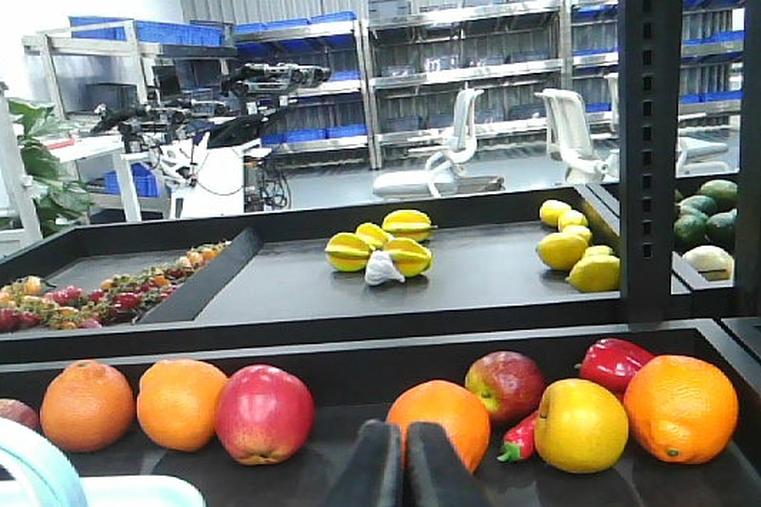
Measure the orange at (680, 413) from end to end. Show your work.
True span ~ 9.3 cm
Endpoints: (677, 462), (684, 356)
Span in pixels = sqrt((684 - 677)**2 + (462 - 356)**2) = 106 px
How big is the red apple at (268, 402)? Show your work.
True span ~ 9.5 cm
Endpoints: (248, 464), (280, 369)
Span in pixels = sqrt((280 - 248)**2 + (464 - 369)**2) = 100 px
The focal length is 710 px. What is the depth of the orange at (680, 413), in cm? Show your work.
Depth = focal length * true span / span in pixels = 710 * 9.3 / 106 = 62.3 cm
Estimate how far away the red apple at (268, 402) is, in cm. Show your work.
Depth = focal length * true span / span in pixels = 710 * 9.5 / 100 = 67.5 cm
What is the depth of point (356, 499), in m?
0.089
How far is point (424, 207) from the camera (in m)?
1.542
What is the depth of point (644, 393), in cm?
62.7
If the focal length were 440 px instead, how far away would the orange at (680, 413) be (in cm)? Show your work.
Depth = focal length * true span / span in pixels = 440 * 9.3 / 106 = 38.6 cm
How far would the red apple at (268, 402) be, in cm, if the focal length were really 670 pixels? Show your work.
Depth = focal length * true span / span in pixels = 670 * 9.5 / 100 = 63.6 cm
